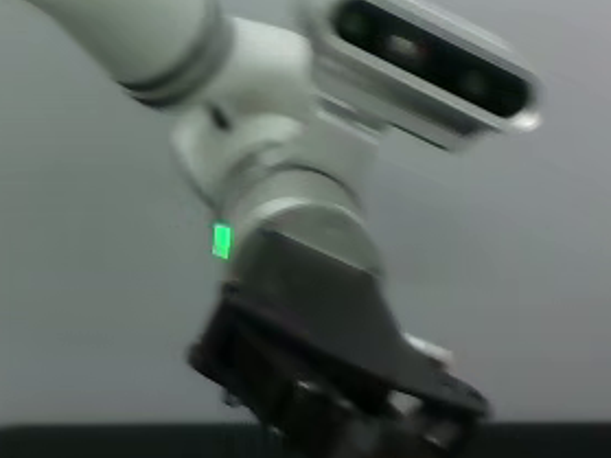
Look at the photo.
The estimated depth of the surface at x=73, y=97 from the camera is 30 in.
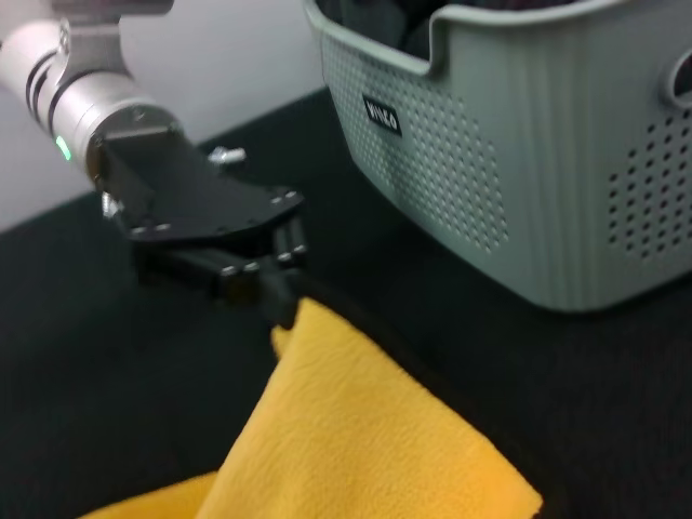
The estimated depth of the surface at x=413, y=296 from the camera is 18 in.
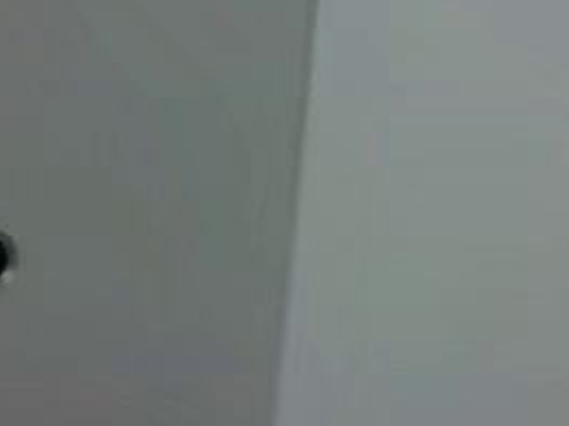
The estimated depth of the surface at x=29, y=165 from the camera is 32 in.
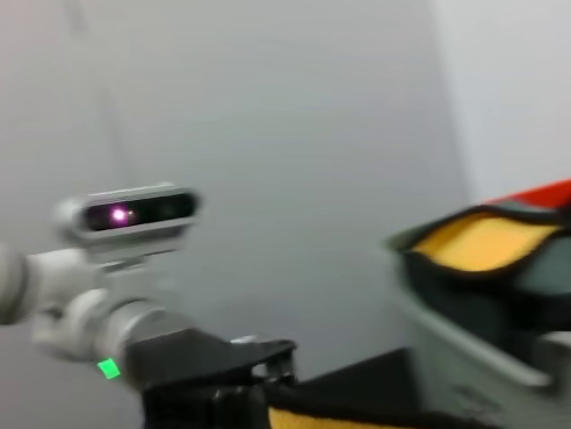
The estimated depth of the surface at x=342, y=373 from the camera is 32 in.
